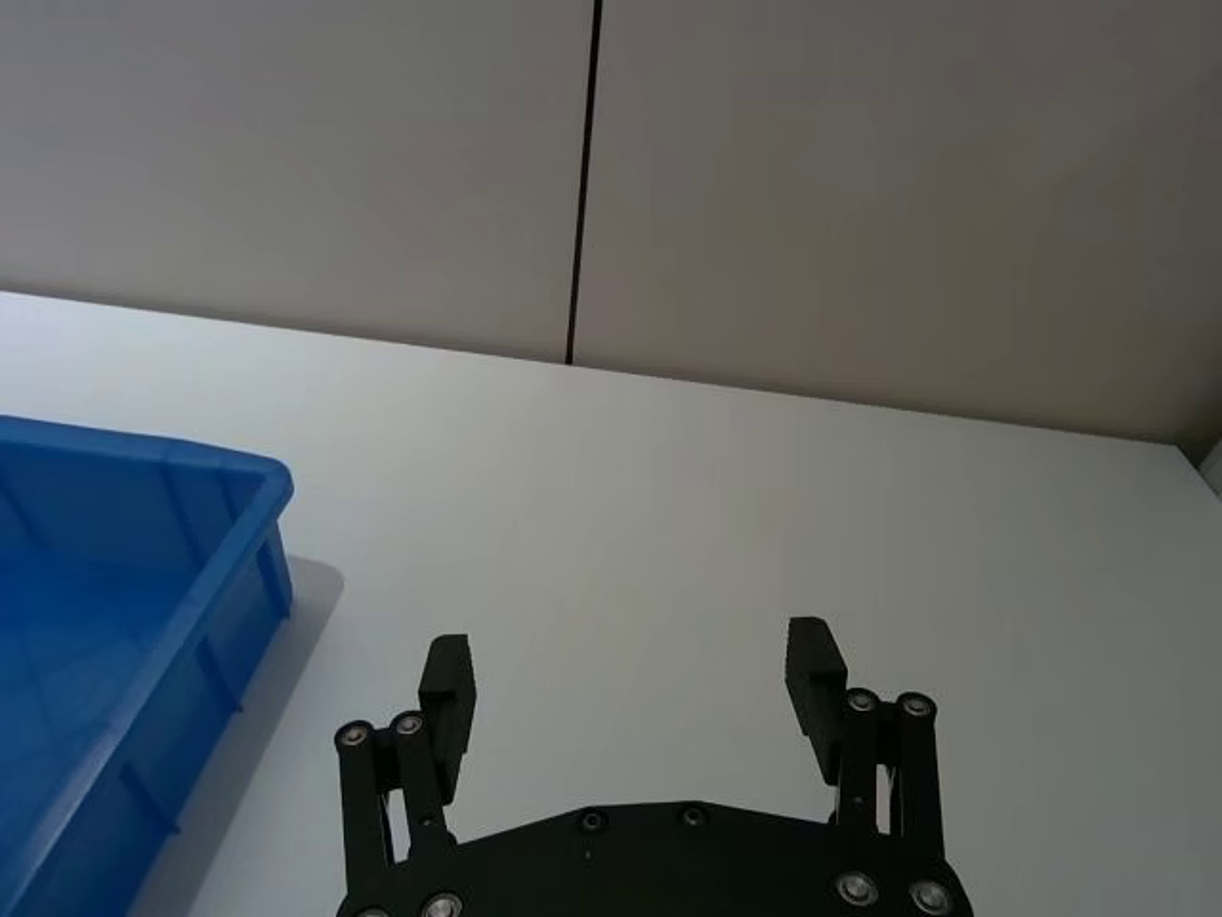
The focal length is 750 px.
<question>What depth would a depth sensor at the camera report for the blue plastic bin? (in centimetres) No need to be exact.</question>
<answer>33 cm</answer>
